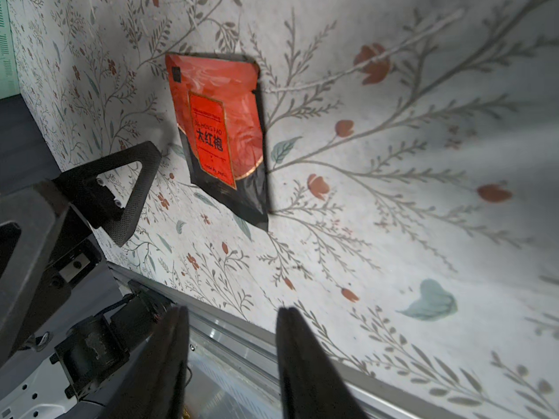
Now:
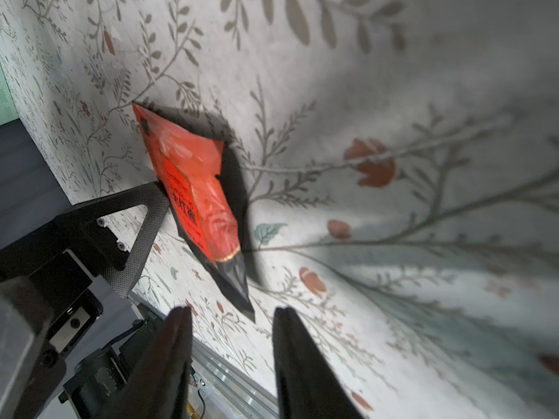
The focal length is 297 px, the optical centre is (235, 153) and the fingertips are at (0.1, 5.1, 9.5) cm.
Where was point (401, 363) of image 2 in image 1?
[385, 238]
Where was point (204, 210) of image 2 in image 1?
[234, 130]
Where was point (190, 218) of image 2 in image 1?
[215, 147]
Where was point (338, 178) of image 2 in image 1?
[348, 83]
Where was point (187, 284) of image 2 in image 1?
[192, 235]
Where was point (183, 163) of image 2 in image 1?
[218, 91]
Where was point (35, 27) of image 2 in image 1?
out of view
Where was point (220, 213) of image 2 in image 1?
[248, 130]
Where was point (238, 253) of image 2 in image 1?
[259, 167]
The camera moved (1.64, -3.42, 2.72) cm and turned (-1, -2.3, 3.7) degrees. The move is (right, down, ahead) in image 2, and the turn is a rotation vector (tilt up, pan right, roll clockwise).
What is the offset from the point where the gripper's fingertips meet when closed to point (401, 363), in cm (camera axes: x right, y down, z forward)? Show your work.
Match in image 1: (385, 238)
Lens distortion: small
Without the rotation = (385, 238) rotated by (1, 2.3, -3.7) degrees = (405, 224)
Disparity in y = 224 - 363 = -139 px
Pixels from centre = 224 - 153 = 71 px
Depth = (focal length * move down - pixels from centre * move ahead) / disparity = (297 * (-3.42) - 71 * 2.72) / (-139) = (-1015.74 - 193.12) / (-139) = -1208.86 / (-139) = 8.7 cm
Right of the camera: about 4.9 cm
Down from the camera: about 5.8 cm
Offset = (right, down, depth) - fingertips = (4.9, 5.8, 8.7) - (0.1, 5.1, 9.5) = (4.8, 0.7, -0.8) cm
Would the fingertips close on that exact spot? maybe
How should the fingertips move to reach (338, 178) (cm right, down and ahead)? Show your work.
Match in image 1: (348, 83)
Lens distortion: small
Without the rotation = (348, 83) rotated by (1, 2.3, -3.7) degrees = (357, 69)
Disparity in y = 69 - 178 = -109 px
Pixels from centre = 69 - 153 = -84 px
Depth = (focal length * move down - pixels from centre * move ahead) / disparity = (297 * (-3.42) - (-84) * 2.72) / (-109) = (-1015.74 - (-228.48)) / (-109) = -787.26 / (-109) = 7.2 cm
Right of the camera = (x - centre x) * depth / focal length = (338 - 235) * 7.2 / 297 = 2.5 cm
Down from the camera = (y - centre y) * depth / focal length = (178 - 153) * 7.2 / 297 = 0.6 cm
Offset = (right, down, depth) - fingertips = (2.5, 0.6, 7.2) - (0.1, 5.1, 9.5) = (2.4, -4.5, -2.3) cm
Would the fingertips close on that exact spot? no
